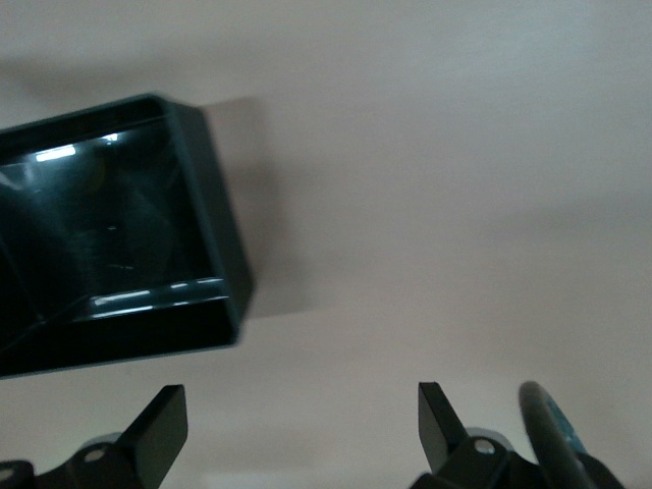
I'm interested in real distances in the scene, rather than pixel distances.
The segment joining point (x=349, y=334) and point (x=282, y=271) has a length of 11.5 centimeters.
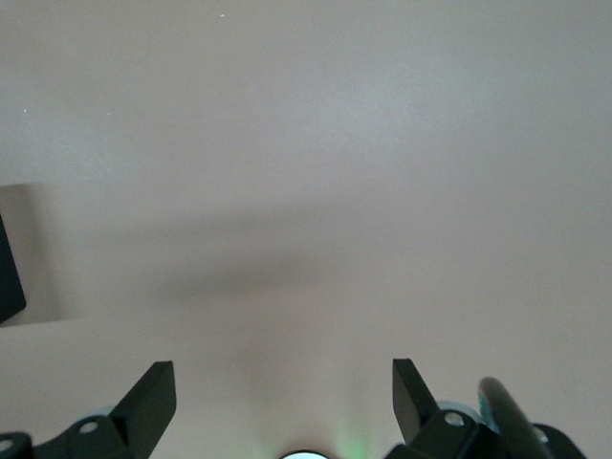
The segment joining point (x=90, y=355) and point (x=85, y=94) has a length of 47.2 centimeters.
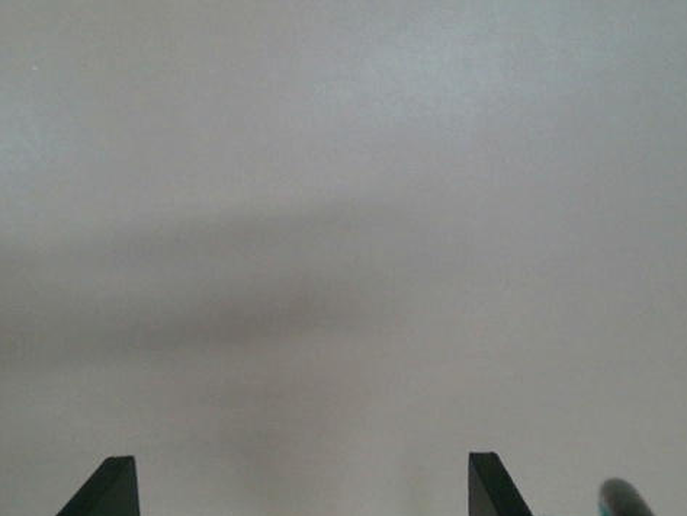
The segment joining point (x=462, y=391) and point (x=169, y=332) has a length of 34.8 centimeters.
